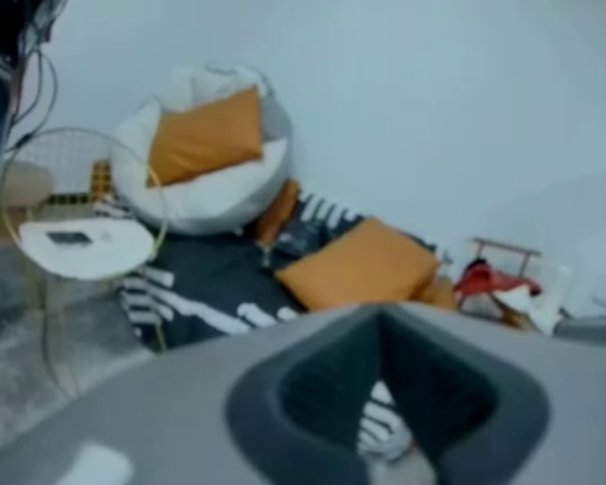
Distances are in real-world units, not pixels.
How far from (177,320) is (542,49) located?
5.979 feet

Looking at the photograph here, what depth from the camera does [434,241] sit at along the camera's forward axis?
1.137 m

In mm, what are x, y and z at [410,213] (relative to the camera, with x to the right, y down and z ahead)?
(486, -122, 1154)

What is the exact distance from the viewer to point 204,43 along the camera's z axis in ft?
4.753

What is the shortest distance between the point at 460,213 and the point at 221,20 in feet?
5.938

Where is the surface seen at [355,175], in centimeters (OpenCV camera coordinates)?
(24.3, -31.2, 122.8)

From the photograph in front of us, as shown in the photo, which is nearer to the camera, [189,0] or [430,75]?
[430,75]

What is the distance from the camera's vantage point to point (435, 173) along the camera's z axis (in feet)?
3.447

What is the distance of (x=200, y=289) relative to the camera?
936 millimetres

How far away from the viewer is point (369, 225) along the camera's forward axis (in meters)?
1.106

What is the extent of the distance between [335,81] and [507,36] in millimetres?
850

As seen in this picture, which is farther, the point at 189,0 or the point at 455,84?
the point at 189,0

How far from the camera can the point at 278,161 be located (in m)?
1.046

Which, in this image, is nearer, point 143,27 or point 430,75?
point 430,75

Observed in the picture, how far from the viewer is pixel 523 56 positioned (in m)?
0.701

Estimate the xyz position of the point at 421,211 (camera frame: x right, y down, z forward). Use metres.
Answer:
(0.528, -0.126, 1.128)

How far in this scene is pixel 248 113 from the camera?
1.023 m

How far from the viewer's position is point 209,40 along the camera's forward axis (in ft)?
4.678

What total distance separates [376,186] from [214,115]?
0.783m

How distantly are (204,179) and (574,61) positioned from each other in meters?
1.679

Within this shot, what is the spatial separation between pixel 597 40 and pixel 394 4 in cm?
101.3
